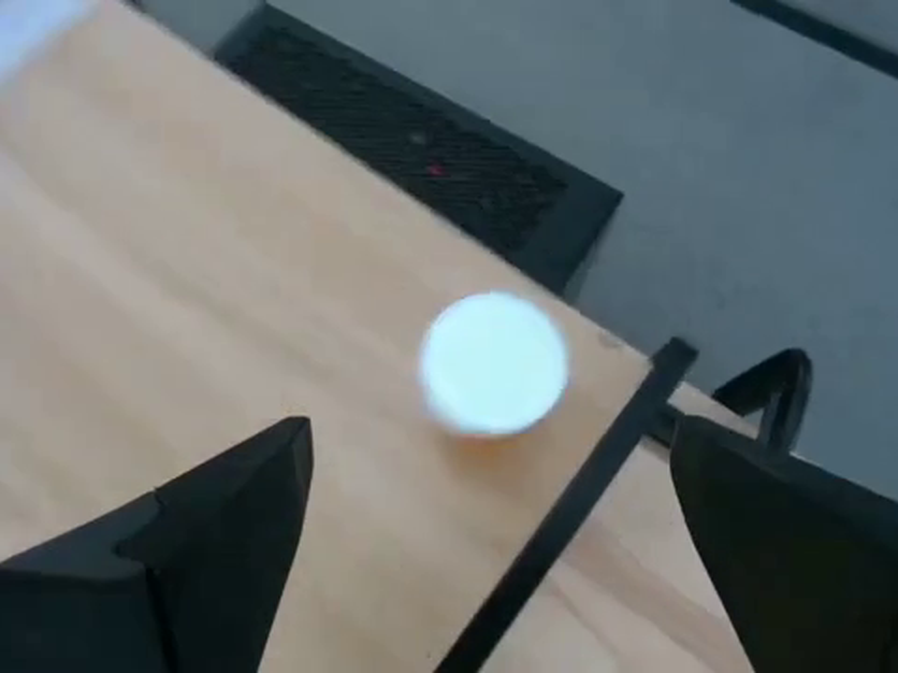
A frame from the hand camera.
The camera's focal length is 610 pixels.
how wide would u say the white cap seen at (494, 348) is 4.5 centimetres
